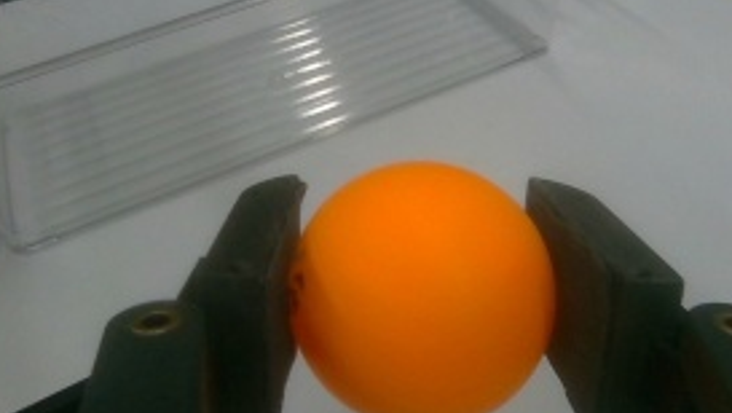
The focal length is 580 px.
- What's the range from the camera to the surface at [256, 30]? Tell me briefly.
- The camera is 20.4 cm from the surface at [256, 30].
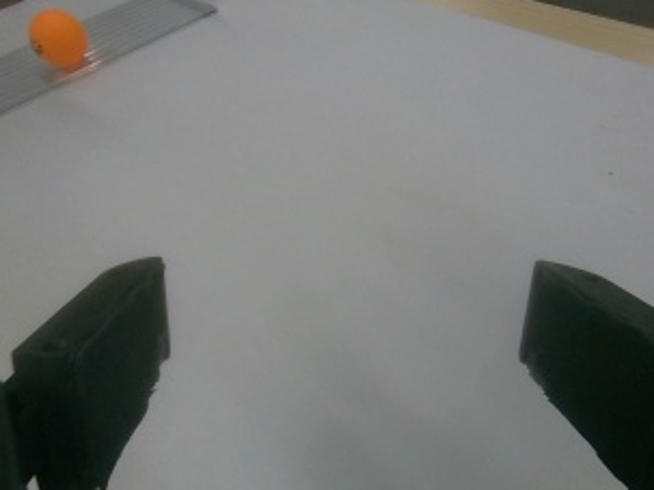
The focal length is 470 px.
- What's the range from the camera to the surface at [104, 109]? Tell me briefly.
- The camera is 32.7 cm from the surface at [104, 109].
